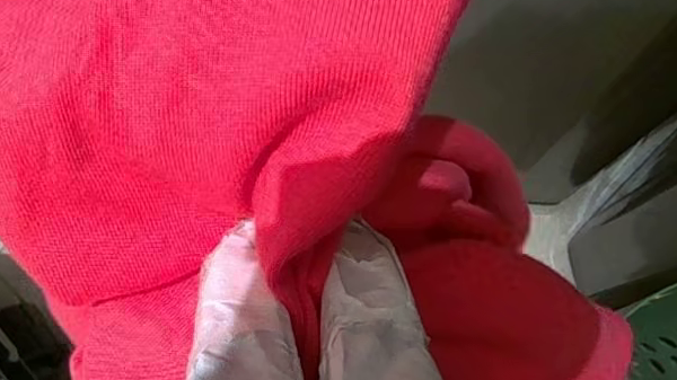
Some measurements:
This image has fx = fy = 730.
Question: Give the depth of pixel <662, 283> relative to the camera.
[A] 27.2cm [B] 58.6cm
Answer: [B]

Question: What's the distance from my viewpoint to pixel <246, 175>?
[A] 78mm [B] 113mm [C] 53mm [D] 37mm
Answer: [B]

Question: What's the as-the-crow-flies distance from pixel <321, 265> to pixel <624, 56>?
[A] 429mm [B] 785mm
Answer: [A]

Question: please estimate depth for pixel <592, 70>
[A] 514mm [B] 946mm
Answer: [A]

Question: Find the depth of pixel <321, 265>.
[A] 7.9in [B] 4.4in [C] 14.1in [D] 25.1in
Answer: [B]

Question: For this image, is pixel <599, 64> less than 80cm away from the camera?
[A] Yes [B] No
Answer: [A]

